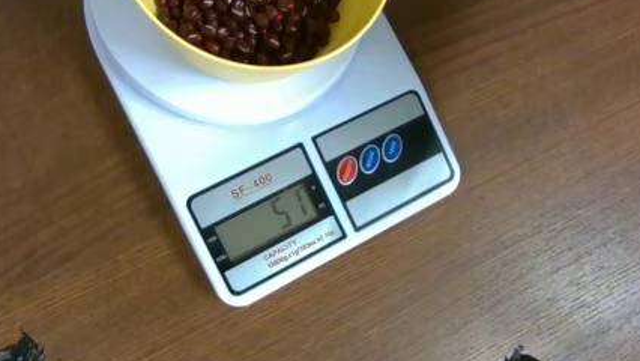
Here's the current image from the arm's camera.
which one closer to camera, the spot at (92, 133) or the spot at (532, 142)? spot at (92, 133)
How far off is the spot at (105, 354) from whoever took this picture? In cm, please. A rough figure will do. 24
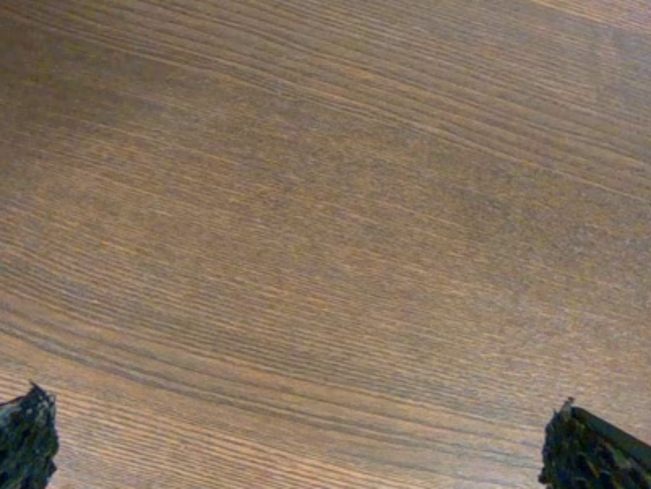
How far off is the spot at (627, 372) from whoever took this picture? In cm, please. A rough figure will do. 28
